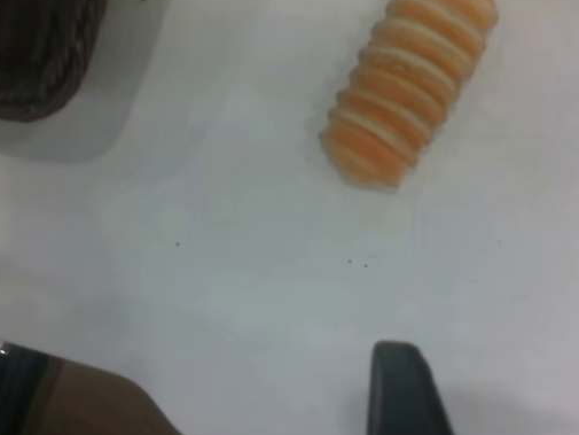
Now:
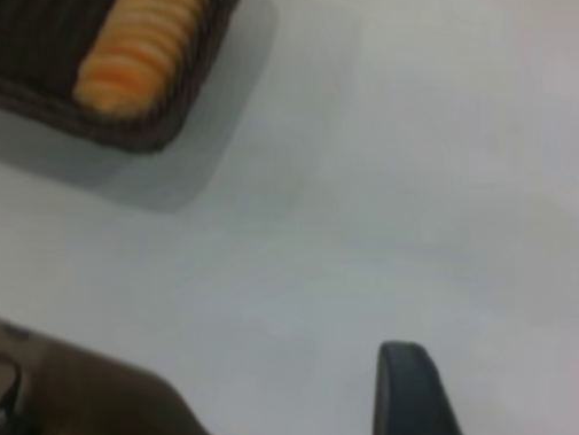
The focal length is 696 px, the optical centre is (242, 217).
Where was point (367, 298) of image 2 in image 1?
[341, 285]
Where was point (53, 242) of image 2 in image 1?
[7, 241]
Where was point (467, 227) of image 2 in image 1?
[446, 200]
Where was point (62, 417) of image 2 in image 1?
hidden
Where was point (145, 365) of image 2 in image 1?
[114, 369]
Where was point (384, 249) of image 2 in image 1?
[358, 229]
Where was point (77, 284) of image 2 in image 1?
[37, 286]
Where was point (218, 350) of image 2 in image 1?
[188, 349]
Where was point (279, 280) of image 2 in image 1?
[248, 270]
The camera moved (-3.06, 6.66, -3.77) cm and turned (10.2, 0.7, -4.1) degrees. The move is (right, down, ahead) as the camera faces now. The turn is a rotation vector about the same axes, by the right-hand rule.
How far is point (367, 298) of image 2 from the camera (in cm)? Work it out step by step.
Same point in image 1: (341, 285)
Lens distortion: small
With the camera's turn undone = (341, 285) rotated by (-10.2, -0.7, 4.1) degrees = (326, 420)
Parallax in y = 420 - 298 = 122 px
Pixels from centre = 420 - 217 = 203 px
Depth = (focal length * move down - pixels from centre * move ahead) / parallax = (696 * 6.66 - 203 * (-3.77)) / 122 = (4635.36 - (-765.31)) / 122 = 5400.67 / 122 = 44.3 cm
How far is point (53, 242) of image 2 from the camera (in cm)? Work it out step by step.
Same point in image 1: (7, 241)
Lens distortion: small
With the camera's turn undone = (7, 241) rotated by (-10.2, -0.7, 4.1) degrees = (-13, 350)
Parallax in y = 350 - 242 = 108 px
Pixels from centre = 350 - 217 = 133 px
Depth = (focal length * move down - pixels from centre * move ahead) / parallax = (696 * 6.66 - 133 * (-3.77)) / 108 = (4635.36 - (-501.41)) / 108 = 5136.77 / 108 = 47.6 cm
